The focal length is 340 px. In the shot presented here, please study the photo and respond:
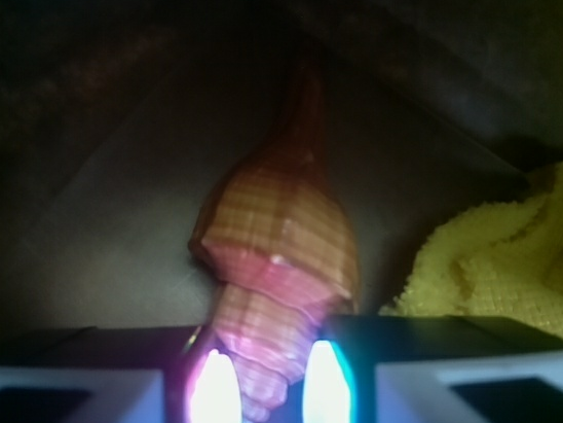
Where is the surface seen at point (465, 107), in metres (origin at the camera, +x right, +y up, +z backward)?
(0.053, 0.030, -0.099)

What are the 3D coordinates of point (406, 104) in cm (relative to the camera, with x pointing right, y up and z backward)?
(3.6, 3.1, -10.1)

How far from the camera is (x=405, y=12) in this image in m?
0.092

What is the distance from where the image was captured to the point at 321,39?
10.1 centimetres

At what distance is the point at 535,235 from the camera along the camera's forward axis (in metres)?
0.086

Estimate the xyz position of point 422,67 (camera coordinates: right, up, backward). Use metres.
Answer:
(0.040, 0.040, -0.097)

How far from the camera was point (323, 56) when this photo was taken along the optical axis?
0.327 ft

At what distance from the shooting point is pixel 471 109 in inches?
3.91

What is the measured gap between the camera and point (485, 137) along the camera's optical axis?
0.101 m

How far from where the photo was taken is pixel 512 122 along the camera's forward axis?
3.85 inches

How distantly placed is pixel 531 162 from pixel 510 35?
37 millimetres

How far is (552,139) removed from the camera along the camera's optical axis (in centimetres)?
9.6

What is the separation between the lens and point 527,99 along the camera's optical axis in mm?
93
